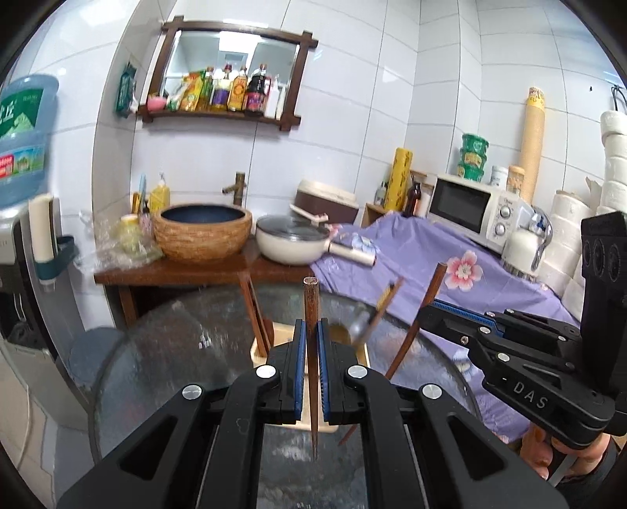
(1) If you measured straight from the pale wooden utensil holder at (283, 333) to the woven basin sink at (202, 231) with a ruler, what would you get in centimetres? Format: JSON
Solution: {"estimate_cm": 51.2}
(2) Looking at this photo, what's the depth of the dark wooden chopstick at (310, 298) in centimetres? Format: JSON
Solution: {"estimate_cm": 12.5}
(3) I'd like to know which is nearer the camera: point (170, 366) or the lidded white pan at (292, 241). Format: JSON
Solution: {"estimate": "point (170, 366)"}
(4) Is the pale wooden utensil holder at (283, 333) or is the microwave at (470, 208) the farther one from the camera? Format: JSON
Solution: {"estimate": "microwave"}
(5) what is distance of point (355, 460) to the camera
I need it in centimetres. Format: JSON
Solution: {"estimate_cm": 27.2}
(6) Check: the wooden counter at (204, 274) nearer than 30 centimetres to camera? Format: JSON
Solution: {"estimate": false}
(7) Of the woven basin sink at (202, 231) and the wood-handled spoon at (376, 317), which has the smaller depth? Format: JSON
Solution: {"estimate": "wood-handled spoon"}
